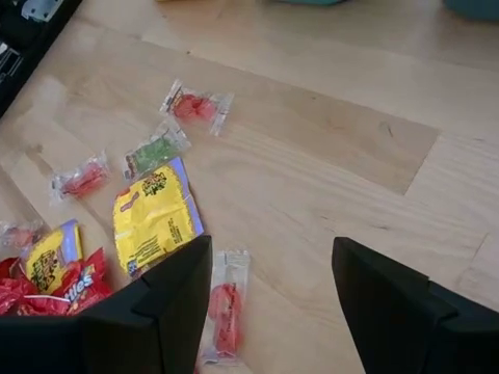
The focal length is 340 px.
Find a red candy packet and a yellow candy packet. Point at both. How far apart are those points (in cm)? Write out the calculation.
Red candy packet: pixel (85, 289), depth ~ 28.2 cm
Yellow candy packet: pixel (156, 216), depth ~ 27.6 cm
Gap in the image plane ~ 8.7 cm
Depth gap = 28.2 - 27.6 = 0.6 cm
Total distance = sqrt(gap in the image plane**2 + depth gap**2) = sqrt(8.7**2 + 0.6**2) = 8.7 cm
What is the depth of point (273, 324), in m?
0.21
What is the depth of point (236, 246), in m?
0.25
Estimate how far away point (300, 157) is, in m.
0.25
